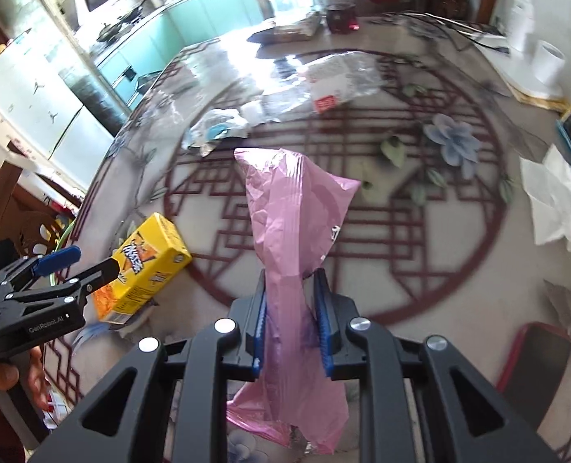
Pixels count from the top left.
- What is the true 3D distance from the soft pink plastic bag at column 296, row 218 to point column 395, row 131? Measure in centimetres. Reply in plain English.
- Close to 21.8 centimetres.
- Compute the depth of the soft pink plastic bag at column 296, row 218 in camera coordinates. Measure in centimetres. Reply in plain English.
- It's 10.3 centimetres away.
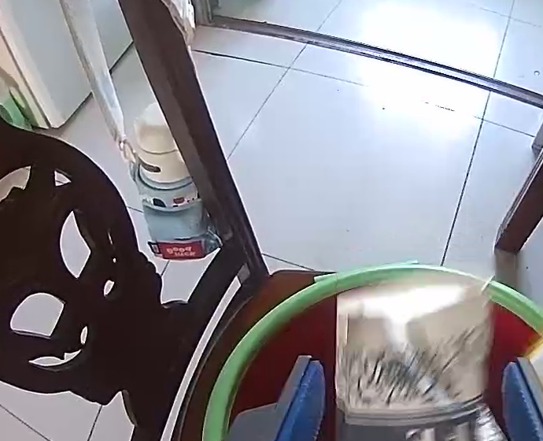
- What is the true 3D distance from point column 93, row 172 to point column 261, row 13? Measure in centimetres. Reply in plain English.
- Close to 143.3 centimetres.
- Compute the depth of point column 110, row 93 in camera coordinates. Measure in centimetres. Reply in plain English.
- It's 42.7 centimetres away.
